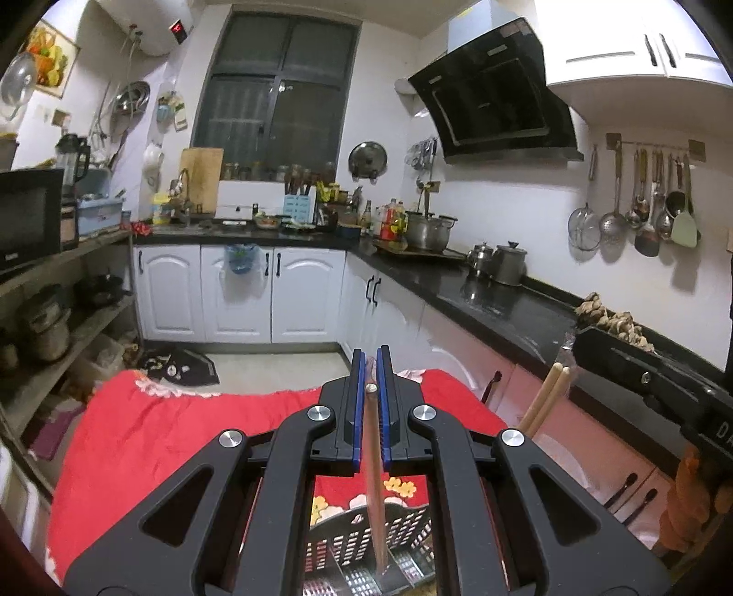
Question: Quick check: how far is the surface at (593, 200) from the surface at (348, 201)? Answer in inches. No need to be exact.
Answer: 63

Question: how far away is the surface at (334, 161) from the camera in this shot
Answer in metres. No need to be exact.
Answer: 1.97

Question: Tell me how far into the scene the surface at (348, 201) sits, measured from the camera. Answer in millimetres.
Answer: 1969

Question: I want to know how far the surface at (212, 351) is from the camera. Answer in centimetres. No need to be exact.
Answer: 151

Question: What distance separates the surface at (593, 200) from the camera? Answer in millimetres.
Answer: 738

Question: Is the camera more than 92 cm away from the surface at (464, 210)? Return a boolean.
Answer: true

